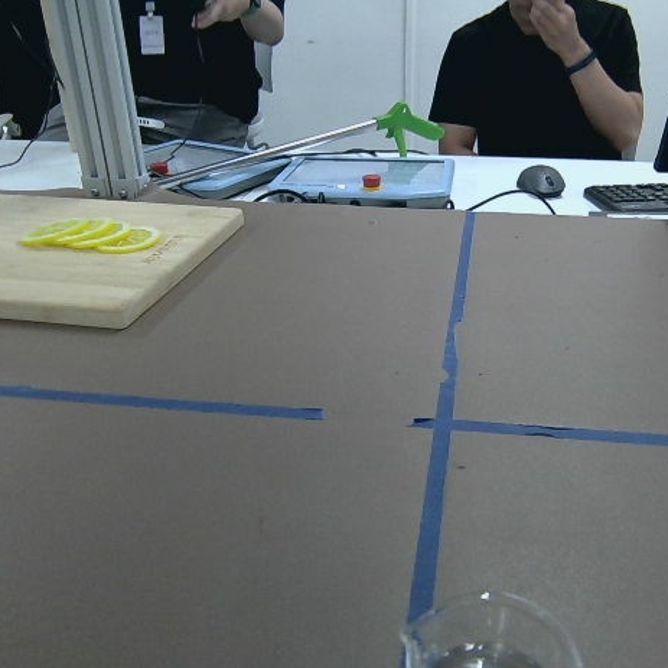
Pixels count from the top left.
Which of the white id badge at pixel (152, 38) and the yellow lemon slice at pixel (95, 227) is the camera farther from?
The white id badge

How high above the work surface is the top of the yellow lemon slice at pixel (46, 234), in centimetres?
Around 3.1 cm

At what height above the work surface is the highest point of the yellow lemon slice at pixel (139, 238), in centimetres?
Around 2.4 cm

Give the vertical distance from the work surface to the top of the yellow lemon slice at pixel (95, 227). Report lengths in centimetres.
Around 3.1 cm

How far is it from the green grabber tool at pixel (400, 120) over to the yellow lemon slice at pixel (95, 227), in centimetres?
Around 78.3 cm

